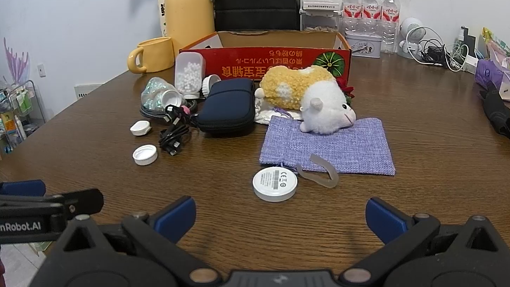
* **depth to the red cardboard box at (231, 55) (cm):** 46.3
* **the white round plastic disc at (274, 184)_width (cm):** 4.0
